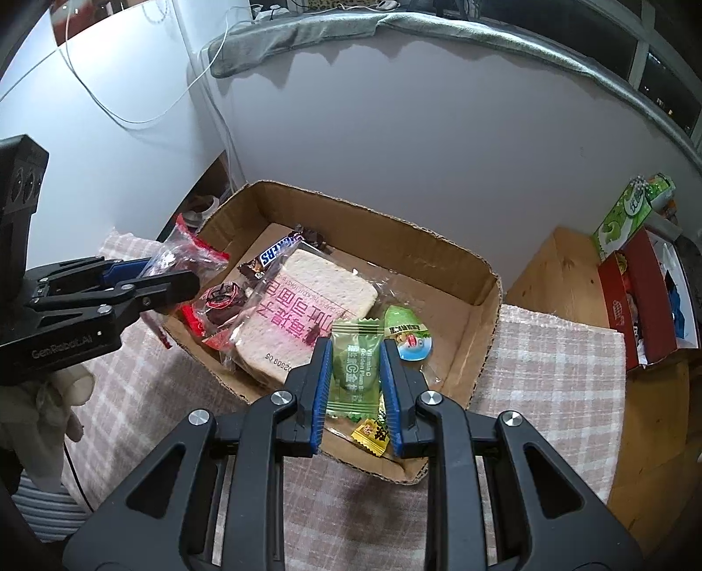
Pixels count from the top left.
Let me know the depth of the spot at pixel (407, 138). Reply in plain English.

Close to 52.6 cm.

I want to know how far the spot at pixel (395, 381) is from the camera. Reply in plain English.

8.6 cm.

What's the spatial distance between the spot at pixel (395, 381) and the spot at pixel (465, 220)? Reply in plain English.

About 69.1 cm, straight-line.

